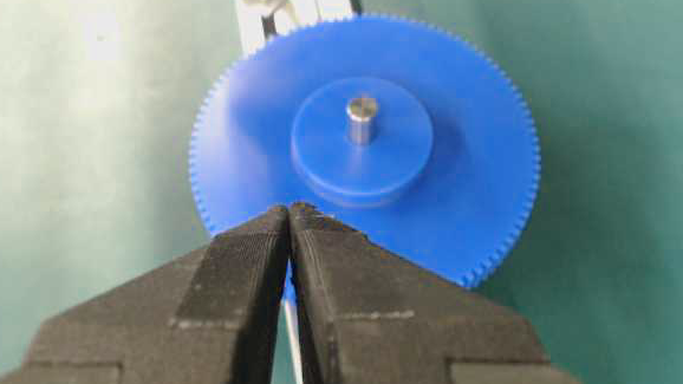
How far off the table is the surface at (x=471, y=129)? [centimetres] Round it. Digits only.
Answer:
5
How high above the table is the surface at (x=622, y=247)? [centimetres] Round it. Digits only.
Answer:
0
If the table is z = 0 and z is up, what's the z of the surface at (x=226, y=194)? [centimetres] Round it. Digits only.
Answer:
5
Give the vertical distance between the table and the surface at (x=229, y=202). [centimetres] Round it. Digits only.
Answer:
5
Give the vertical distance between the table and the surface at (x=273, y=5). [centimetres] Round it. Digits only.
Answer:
3
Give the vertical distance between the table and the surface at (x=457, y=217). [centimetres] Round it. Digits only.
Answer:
5
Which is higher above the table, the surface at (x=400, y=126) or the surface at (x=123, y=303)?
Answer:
surface at (x=123, y=303)
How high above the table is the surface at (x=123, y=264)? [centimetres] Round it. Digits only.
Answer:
0
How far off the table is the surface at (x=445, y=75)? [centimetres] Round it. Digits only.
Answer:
5
